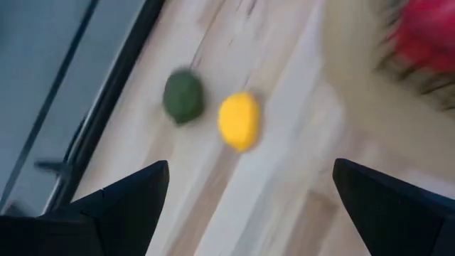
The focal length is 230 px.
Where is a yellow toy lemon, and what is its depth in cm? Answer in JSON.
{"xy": [239, 117], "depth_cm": 26.9}
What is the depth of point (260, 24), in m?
0.32
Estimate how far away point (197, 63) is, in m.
0.34
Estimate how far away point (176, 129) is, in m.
0.34
